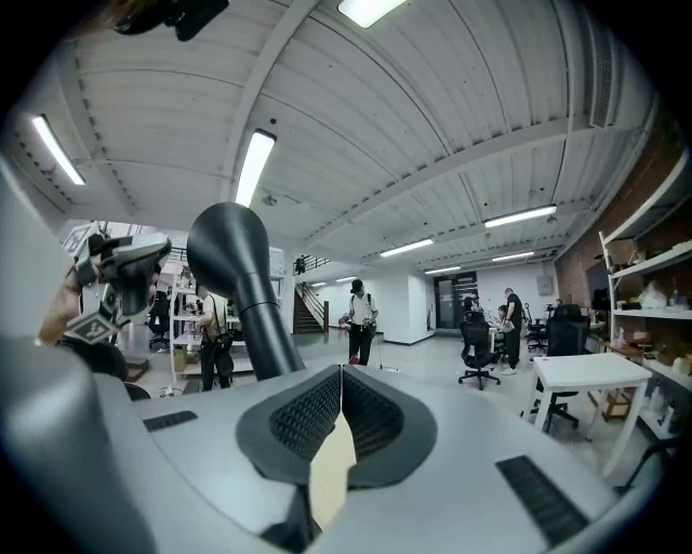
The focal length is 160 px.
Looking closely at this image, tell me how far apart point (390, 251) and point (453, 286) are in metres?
3.763

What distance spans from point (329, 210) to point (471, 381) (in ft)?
12.624

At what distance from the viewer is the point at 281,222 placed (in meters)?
3.137

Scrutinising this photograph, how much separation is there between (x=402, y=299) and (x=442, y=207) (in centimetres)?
334.9

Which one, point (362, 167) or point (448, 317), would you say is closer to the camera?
point (362, 167)

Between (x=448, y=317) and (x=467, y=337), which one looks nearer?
(x=467, y=337)

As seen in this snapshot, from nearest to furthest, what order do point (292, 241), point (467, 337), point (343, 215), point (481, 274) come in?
1. point (467, 337)
2. point (343, 215)
3. point (292, 241)
4. point (481, 274)

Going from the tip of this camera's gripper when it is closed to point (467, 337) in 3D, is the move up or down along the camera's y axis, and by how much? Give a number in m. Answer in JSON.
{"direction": "down", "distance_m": 0.738}

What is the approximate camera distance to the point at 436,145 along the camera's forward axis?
132.8 centimetres

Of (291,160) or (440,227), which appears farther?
(440,227)

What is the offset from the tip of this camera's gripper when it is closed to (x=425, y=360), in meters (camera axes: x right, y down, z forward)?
(1.960, 1.727, 3.324)

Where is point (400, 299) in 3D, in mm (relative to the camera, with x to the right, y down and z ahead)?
(1935, 467, 5283)

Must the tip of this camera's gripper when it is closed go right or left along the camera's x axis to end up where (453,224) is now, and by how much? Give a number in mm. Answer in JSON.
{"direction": "right", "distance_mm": 2332}

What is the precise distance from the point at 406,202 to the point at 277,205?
216.0cm

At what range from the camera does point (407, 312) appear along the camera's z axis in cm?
512.3

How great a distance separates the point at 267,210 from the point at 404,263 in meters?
4.277

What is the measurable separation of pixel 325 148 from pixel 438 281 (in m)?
6.120

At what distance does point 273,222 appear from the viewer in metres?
3.113

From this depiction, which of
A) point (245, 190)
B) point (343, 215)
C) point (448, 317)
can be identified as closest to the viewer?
point (245, 190)

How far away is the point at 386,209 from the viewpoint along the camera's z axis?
8.738 ft

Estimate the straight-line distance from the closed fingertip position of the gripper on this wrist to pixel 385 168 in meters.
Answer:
2.314

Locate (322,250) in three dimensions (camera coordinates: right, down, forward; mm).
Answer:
(-540, -946, 4394)

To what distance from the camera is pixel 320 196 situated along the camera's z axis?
7.749 ft

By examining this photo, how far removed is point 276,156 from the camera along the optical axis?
155.5 cm

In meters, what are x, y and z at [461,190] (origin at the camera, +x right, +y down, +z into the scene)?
(1.795, -1.428, 1.968)

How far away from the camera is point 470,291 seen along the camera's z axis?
5086mm

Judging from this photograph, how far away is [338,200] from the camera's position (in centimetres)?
247.3
